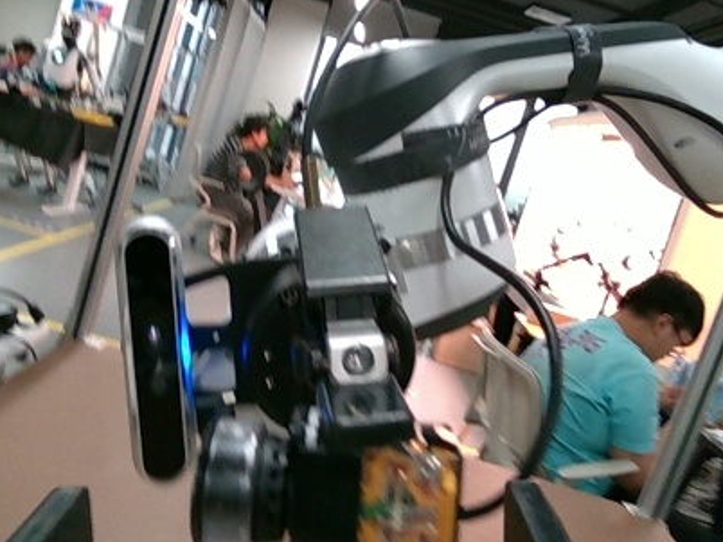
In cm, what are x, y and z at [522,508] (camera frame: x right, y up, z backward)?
(3.1, -4.6, -13.9)

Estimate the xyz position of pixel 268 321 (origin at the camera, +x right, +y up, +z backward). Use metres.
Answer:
(-0.042, -0.023, -0.317)

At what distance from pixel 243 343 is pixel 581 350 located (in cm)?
162.5

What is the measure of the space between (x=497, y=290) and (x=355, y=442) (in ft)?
0.614

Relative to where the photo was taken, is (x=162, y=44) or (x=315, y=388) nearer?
(x=315, y=388)

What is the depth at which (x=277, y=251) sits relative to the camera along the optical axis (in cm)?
34.6

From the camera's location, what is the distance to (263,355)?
1.049 feet

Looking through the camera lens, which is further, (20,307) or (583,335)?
(583,335)

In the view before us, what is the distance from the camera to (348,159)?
0.428 meters

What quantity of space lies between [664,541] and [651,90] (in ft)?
3.717

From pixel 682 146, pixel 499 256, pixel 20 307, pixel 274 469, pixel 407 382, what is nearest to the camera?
pixel 274 469

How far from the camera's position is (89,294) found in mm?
1311

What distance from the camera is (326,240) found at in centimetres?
31.9

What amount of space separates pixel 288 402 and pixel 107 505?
2.185ft

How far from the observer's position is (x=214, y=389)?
1.082ft

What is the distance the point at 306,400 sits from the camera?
307 mm

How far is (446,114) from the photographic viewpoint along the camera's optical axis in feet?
1.360

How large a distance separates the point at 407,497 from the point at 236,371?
10.2 centimetres

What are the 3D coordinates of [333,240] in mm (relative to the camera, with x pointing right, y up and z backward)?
(-13, 14, -319)

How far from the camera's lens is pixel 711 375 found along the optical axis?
1308 millimetres

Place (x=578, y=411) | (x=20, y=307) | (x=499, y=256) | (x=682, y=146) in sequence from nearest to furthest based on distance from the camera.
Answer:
(x=499, y=256)
(x=682, y=146)
(x=20, y=307)
(x=578, y=411)

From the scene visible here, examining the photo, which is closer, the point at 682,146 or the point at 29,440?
the point at 682,146

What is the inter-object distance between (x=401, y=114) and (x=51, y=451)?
2.543 ft
